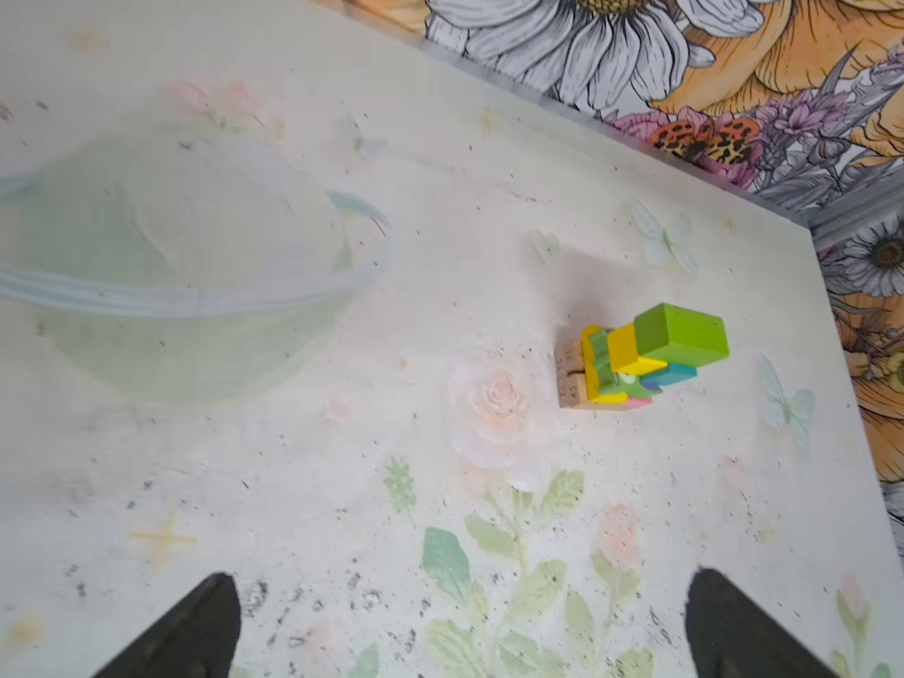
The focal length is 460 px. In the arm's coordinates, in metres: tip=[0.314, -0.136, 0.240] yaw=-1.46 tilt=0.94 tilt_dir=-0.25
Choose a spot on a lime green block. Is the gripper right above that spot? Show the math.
Lime green block: pixel (681, 337)
Spot straight below the gripper: (298, 563)
Gap right in the image ≈ 0.221 m
Gap up in the image ≈ 0.132 m
Image right, in the arm's axes = (cos(yaw), sin(yaw)) = (cos(-1.46), sin(-1.46)) = (0.111, -0.994)
Image up, in the arm's axes = (-sin(yaw), cos(yaw)) = (0.994, 0.111)
Move = gap right × image right + gap up × image up = 0.221 × (0.111, -0.994) + 0.132 × (0.994, 0.111) = (0.156, -0.205) m
Target = tip + move = (0.314, -0.136) + (0.156, -0.205) = (0.470, -0.341) m
Length of the move = √(0.156² + (-0.205)²) = 0.258 m
Lined up (within 0.02 m)? 0.258 ≥ 0.02, so no
